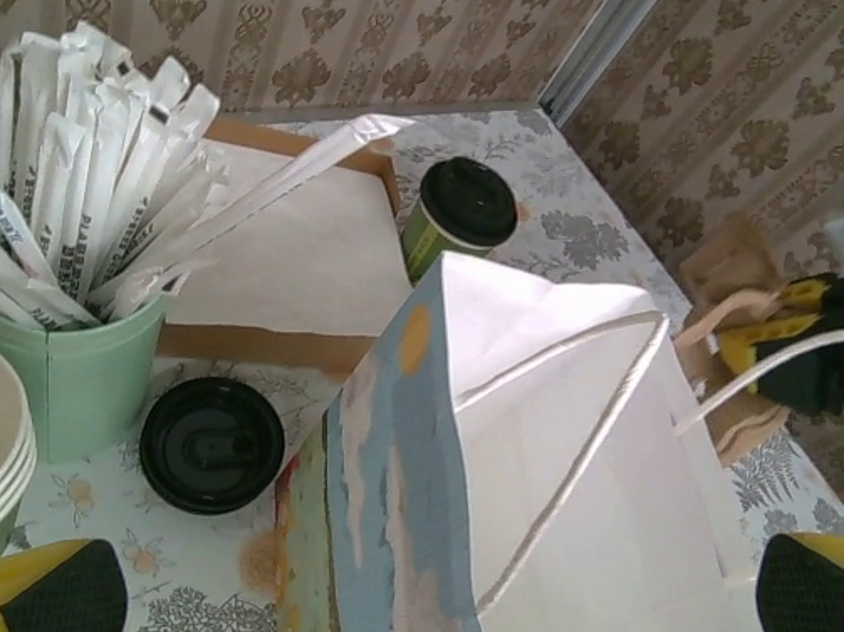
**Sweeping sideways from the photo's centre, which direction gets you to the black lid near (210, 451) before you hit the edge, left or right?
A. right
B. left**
B.

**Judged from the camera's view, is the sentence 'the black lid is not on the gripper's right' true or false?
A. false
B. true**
B.

